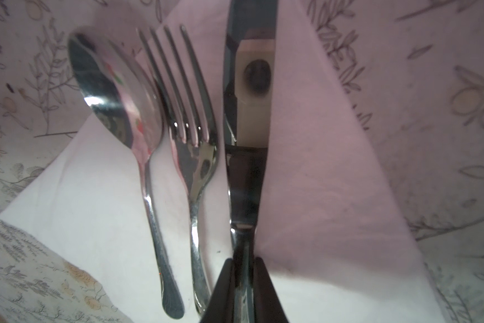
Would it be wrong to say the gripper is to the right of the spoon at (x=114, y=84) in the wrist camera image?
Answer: no
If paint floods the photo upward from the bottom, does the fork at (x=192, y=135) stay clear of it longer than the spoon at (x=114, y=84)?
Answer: no
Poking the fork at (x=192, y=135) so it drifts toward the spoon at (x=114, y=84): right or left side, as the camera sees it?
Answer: right
